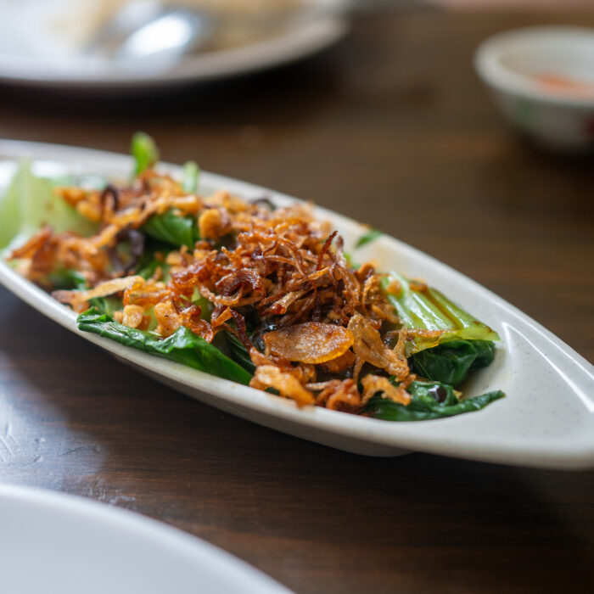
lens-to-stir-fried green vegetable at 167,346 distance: 328 millimeters
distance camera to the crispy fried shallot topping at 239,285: 349 millimeters
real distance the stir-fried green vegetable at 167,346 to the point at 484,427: 109 millimeters
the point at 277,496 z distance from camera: 327 millimeters
